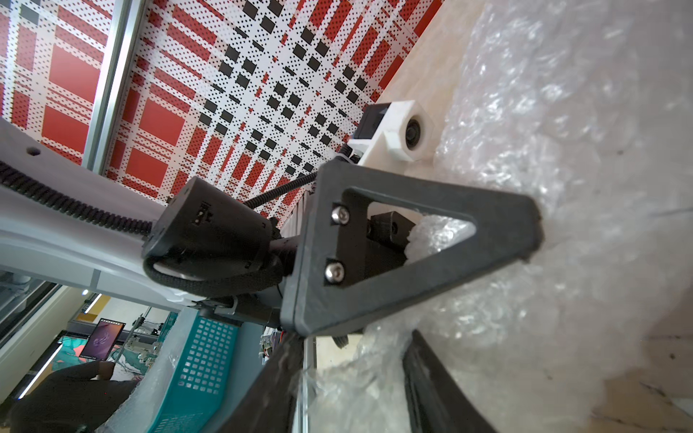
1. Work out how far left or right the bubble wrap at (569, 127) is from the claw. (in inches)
2.5 in right.
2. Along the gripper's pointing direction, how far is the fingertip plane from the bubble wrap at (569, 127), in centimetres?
1.1 cm ahead.
